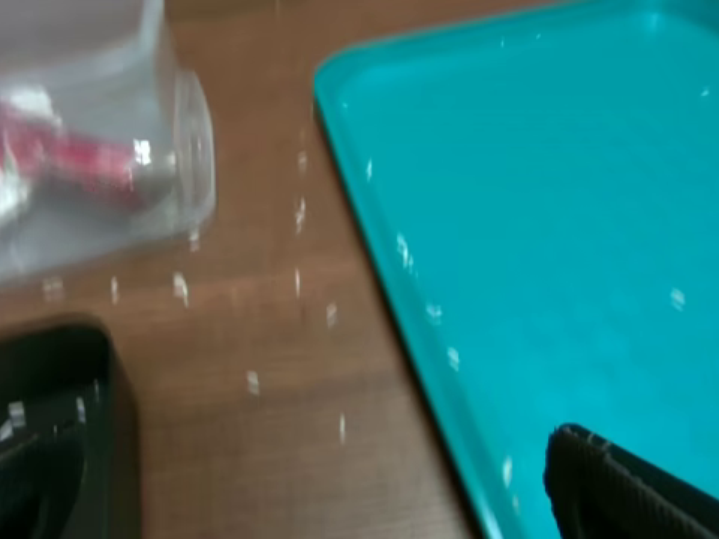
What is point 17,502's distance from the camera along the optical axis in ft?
0.23

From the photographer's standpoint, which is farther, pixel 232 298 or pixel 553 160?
pixel 553 160

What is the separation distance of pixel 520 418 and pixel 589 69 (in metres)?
0.28

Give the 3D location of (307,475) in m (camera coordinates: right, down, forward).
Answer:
(-0.020, 0.079, 0.184)

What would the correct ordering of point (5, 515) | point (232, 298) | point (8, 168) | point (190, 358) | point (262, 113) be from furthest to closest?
point (262, 113) → point (8, 168) → point (232, 298) → point (190, 358) → point (5, 515)

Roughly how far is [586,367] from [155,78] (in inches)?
8.80

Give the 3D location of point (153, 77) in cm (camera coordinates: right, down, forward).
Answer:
(-9.2, -8.7, 21.1)

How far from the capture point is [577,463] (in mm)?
88

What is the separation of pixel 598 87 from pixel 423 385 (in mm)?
260

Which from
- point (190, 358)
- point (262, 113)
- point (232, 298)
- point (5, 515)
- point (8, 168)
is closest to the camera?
point (5, 515)

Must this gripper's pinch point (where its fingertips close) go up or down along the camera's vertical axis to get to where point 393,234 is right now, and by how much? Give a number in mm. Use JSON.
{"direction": "up", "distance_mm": 53}

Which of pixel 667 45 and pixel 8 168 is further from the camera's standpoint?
pixel 667 45

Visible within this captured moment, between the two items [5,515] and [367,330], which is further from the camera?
[367,330]

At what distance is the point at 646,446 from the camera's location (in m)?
0.18

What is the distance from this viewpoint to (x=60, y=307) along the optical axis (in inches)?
9.71

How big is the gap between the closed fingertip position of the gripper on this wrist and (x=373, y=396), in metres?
0.11

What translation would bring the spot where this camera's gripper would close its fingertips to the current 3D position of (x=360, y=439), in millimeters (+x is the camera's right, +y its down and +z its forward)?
(9, 33, 97)

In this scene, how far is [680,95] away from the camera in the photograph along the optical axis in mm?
326

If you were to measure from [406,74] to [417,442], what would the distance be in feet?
0.93

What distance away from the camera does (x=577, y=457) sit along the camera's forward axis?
0.290ft

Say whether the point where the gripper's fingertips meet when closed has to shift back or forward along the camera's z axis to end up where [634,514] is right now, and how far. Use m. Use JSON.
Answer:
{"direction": "back", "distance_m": 0.020}

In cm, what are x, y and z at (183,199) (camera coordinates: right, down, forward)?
(-10.4, -4.1, 28.0)

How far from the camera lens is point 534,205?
27.0 cm

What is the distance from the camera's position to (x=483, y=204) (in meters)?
0.27

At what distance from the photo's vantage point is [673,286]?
22.9 centimetres

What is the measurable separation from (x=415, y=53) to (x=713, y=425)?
12.24 inches

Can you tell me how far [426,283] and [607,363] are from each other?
8.2 cm
